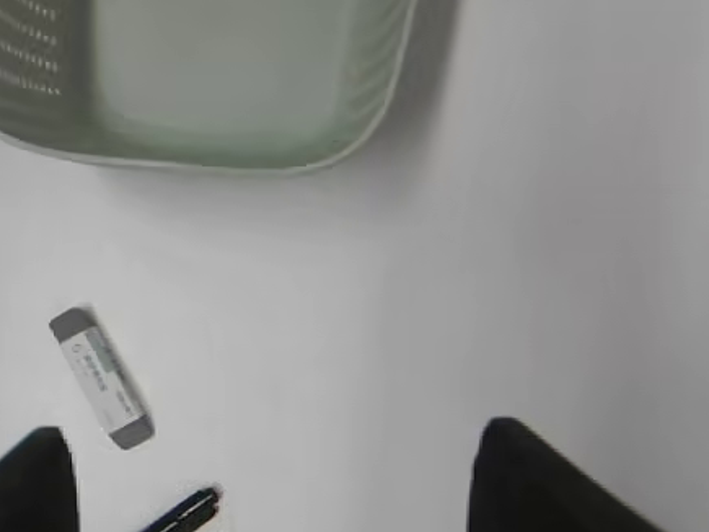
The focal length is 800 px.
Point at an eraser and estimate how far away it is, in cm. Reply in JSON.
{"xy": [123, 415], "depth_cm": 34.0}
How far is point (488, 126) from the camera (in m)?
0.337
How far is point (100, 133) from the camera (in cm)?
33.7
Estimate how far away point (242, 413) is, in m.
0.349
